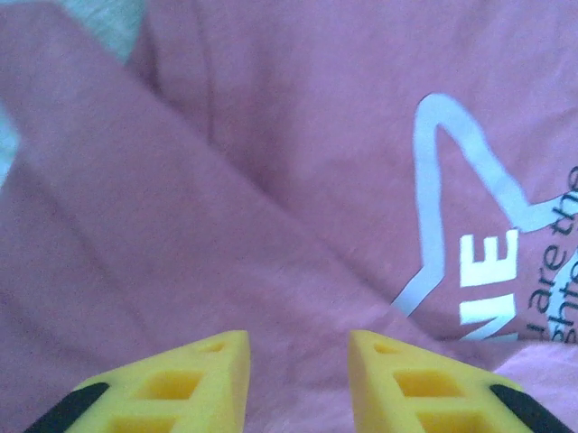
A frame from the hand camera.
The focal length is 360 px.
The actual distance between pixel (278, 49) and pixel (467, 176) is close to 9.6 cm.
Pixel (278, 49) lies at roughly 12.5 cm from the camera.
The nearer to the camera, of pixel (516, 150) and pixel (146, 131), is pixel (146, 131).
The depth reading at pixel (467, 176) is 15.4 cm.
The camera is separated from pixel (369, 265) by 14.2 cm.
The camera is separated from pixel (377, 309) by 14.4 cm.
